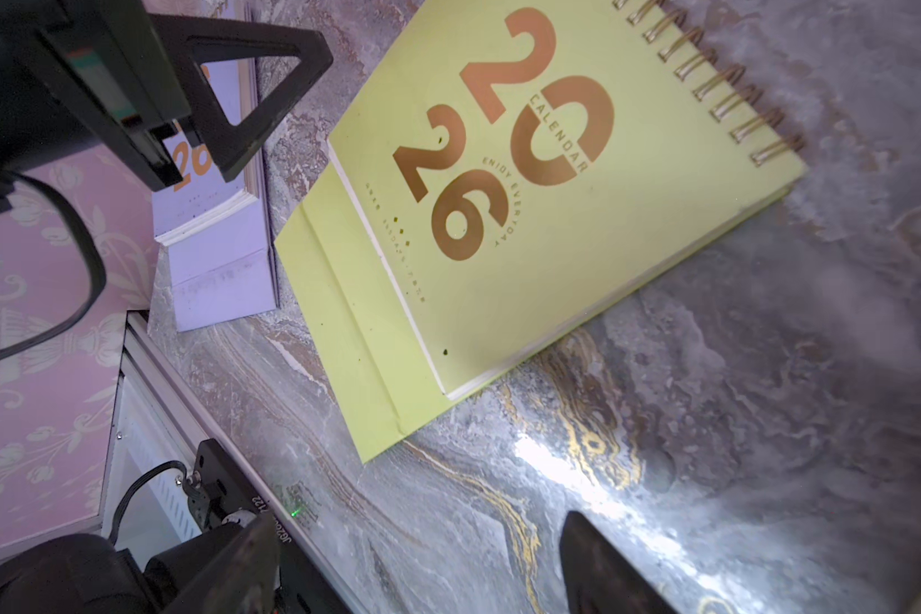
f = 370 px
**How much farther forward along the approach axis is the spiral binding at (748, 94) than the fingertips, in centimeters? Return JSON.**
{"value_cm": 7.3}

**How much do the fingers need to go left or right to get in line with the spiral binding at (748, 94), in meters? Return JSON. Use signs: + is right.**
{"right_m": 0.104}

